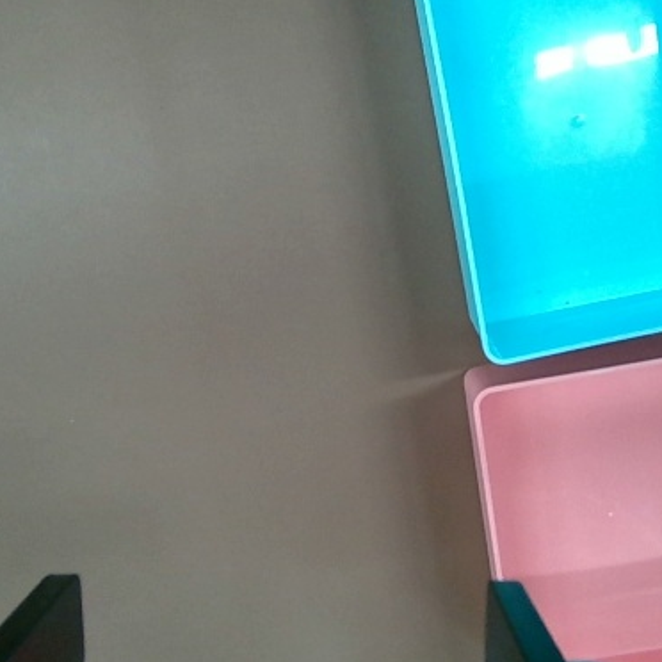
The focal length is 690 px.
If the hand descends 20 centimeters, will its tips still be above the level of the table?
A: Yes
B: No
A
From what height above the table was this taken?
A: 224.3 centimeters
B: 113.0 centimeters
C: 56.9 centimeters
C
